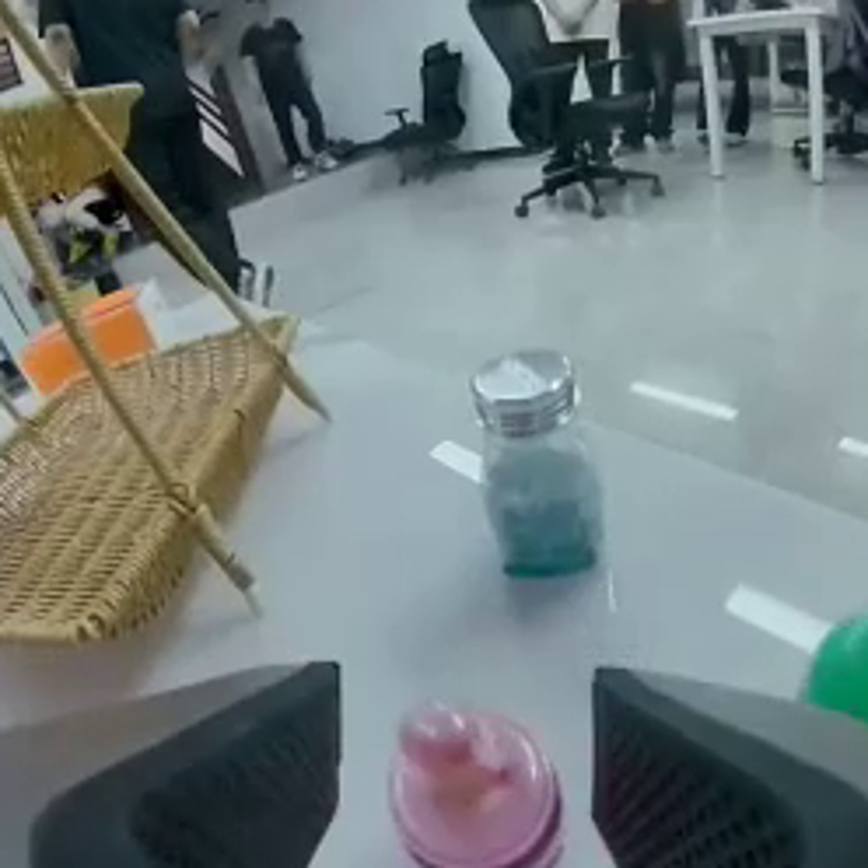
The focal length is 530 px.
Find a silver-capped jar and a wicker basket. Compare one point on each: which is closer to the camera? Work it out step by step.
Silver-capped jar: at (537, 463), depth ~ 16.5 cm
Wicker basket: at (92, 463), depth ~ 31.5 cm
Depths: 16.5 < 31.5
Answer: silver-capped jar
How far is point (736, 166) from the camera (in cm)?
249.3
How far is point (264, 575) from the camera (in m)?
0.23
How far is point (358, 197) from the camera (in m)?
4.25
